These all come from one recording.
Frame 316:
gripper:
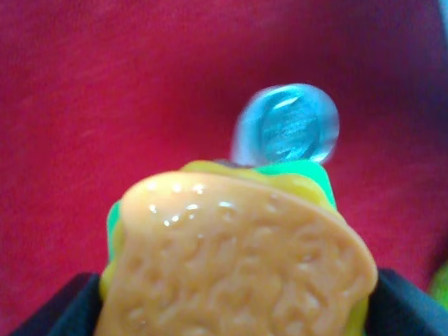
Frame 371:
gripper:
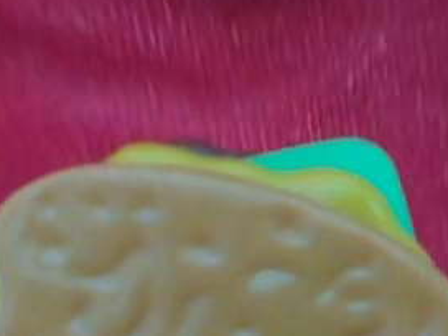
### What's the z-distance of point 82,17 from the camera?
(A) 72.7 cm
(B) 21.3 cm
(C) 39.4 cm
B

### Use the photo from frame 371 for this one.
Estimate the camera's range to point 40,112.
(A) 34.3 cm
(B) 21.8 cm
B

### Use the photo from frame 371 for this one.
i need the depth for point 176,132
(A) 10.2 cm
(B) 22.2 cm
B

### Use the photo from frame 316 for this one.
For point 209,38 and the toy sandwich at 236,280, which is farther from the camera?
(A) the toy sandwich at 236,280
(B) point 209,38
B

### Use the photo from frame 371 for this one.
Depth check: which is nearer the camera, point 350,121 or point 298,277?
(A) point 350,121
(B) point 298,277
B

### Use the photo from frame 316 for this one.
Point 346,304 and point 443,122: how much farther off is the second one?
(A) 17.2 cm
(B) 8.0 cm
A

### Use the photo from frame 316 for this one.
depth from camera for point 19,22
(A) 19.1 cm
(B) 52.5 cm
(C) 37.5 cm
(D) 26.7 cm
D

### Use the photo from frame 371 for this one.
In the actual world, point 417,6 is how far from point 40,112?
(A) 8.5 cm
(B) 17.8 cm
A

